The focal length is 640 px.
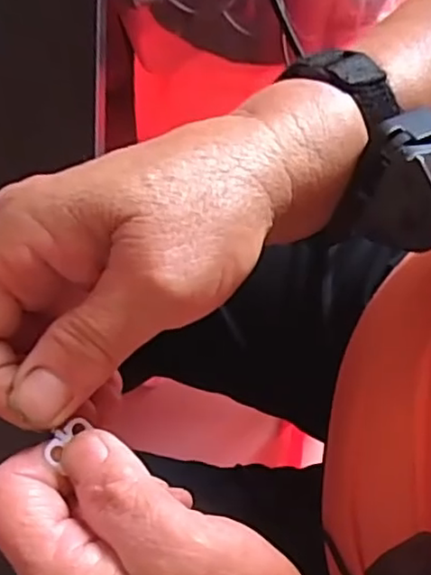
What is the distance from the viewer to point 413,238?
0.743ft

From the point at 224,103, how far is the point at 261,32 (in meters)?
0.074

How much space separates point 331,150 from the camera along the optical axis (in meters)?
0.237

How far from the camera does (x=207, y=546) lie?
16.4 centimetres

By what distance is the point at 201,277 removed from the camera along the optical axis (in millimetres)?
199

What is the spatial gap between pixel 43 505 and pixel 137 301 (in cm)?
6.5

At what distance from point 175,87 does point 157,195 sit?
1.657 feet

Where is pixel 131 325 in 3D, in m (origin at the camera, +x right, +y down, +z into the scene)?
(-0.025, 0.012, 0.195)

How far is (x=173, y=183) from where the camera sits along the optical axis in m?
0.203

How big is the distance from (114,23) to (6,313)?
49.5 cm

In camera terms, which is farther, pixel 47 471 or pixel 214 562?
pixel 47 471

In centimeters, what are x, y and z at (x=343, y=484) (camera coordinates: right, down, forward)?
(7.3, 11.1, 34.6)

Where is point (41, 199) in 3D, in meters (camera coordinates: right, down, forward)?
(-0.050, -0.023, 0.198)

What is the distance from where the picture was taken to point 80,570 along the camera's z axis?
0.542 ft

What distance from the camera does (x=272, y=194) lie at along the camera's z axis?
222 mm

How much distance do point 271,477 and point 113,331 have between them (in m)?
0.313

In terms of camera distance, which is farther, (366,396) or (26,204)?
(366,396)

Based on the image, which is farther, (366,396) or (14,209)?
(366,396)

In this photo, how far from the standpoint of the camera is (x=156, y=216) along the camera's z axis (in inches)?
7.71

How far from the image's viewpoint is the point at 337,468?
1.179 feet

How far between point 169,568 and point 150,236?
3.69 inches

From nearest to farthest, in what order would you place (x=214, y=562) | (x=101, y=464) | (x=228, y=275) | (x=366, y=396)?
(x=214, y=562) < (x=101, y=464) < (x=228, y=275) < (x=366, y=396)

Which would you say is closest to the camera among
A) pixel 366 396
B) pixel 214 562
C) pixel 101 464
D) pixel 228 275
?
pixel 214 562
